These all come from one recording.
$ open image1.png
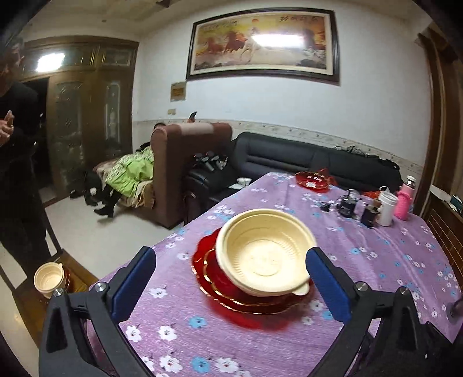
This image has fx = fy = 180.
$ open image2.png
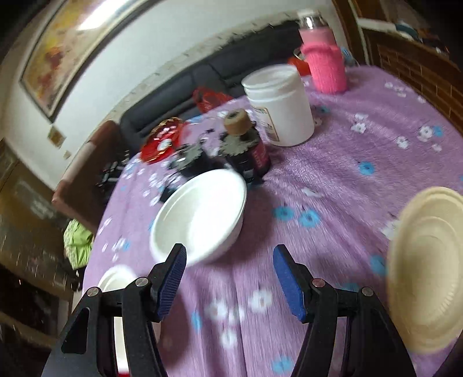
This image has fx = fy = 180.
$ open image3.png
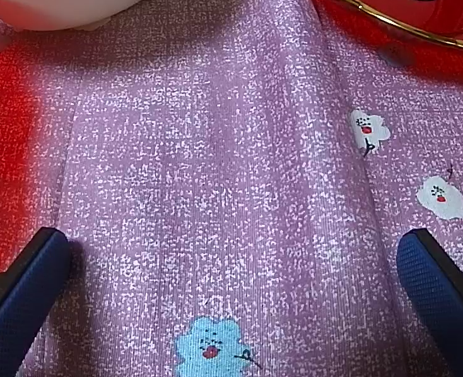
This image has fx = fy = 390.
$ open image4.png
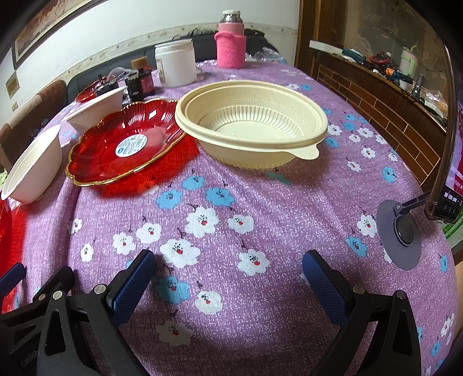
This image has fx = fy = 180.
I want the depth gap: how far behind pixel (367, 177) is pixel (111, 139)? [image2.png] 1.17 m.
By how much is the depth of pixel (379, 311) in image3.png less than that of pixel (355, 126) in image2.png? 0.11 m.
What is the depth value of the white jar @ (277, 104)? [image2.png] 0.20 m.
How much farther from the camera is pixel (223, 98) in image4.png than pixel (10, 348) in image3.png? 0.12 m.
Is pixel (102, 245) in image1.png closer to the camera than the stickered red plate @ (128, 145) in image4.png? No.
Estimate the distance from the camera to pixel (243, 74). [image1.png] 1.73 m.
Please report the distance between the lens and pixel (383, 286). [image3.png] 0.11 m.
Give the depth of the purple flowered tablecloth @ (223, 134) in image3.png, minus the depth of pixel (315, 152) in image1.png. -1.38 m.
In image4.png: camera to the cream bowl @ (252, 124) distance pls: 0.21 m.
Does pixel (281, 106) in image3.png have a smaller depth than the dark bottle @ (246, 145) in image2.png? Yes.
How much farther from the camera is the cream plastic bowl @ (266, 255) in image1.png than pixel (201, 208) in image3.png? 0.16 m.
